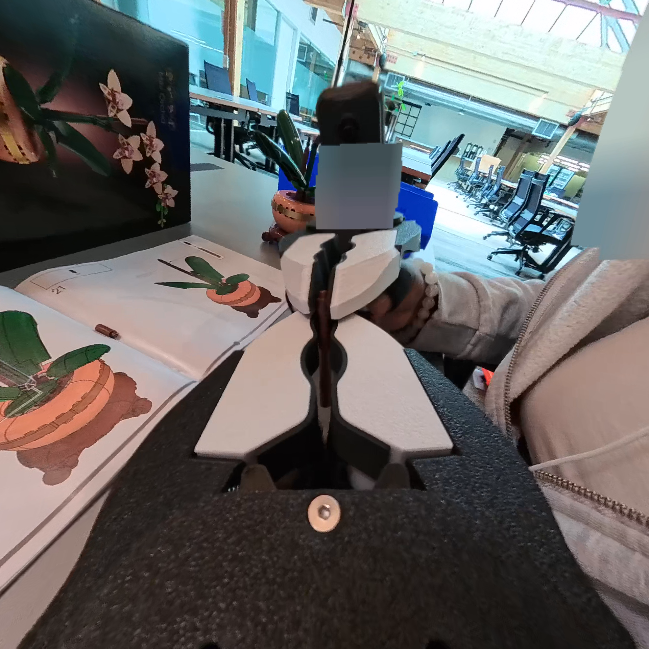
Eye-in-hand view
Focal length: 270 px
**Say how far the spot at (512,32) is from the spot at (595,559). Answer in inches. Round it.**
About 271 inches.

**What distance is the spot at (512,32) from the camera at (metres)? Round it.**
About 4.28 metres.

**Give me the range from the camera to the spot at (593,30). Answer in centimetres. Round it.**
About 407 centimetres.

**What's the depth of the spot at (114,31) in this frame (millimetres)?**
About 225 millimetres.

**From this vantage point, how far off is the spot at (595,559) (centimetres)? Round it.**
About 13 centimetres.

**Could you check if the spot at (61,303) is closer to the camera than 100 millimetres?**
No.

